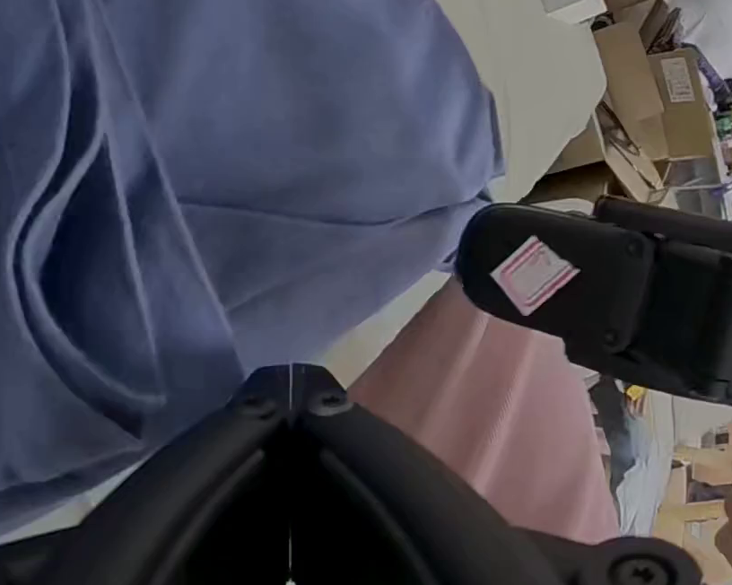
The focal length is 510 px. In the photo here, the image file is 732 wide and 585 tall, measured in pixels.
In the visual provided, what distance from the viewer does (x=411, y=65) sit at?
173 millimetres

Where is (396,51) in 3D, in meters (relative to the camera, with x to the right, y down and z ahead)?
(0.012, -0.084, 0.166)

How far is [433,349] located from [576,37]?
67.7cm

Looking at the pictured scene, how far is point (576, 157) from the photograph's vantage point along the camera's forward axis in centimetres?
110.3

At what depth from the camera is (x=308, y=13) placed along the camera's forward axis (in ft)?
0.465

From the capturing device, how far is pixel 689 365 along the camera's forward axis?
4.66 inches

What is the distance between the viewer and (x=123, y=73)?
0.328 ft

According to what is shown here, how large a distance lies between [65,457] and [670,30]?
1638mm

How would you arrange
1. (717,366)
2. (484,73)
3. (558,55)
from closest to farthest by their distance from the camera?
(717,366)
(484,73)
(558,55)

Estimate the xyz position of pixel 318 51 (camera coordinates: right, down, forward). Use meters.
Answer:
(-0.014, -0.074, 0.145)

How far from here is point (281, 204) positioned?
14.4 cm

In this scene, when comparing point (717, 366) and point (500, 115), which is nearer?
point (717, 366)

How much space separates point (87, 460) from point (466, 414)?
18.1 cm

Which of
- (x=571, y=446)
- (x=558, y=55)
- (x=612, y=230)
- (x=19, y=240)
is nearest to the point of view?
(x=19, y=240)

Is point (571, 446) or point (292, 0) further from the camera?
point (571, 446)

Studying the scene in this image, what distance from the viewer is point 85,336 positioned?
101 millimetres

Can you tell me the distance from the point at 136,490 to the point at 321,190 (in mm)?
104

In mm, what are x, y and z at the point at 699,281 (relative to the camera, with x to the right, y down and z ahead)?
(85, 2, 116)

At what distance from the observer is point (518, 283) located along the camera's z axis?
0.155 meters

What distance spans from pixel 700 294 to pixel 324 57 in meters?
0.128

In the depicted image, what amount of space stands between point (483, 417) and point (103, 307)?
0.644 ft

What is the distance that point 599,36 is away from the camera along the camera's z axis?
121.2 centimetres

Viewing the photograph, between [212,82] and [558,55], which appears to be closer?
[212,82]
